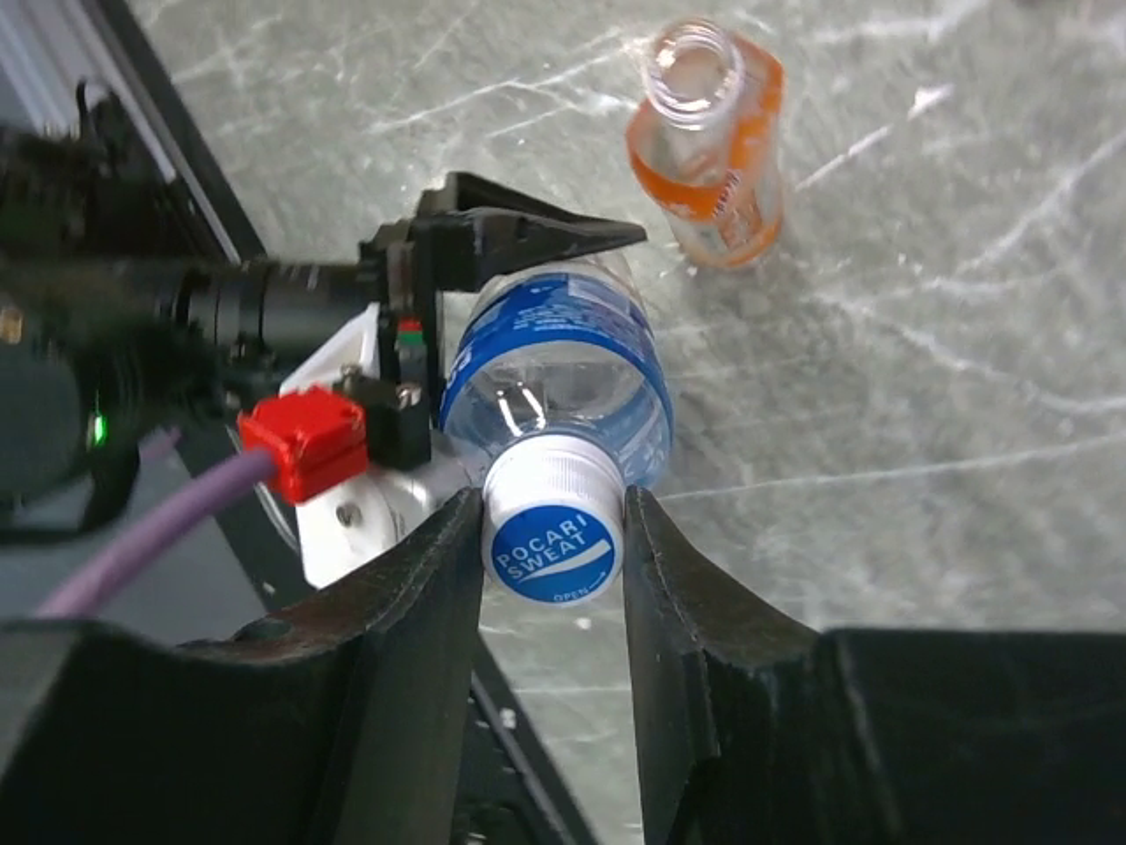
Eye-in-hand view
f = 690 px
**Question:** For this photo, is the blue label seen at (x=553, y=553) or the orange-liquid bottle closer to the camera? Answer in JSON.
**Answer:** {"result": "blue label"}

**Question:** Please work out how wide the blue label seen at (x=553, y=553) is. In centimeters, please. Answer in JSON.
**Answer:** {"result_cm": 1.8}

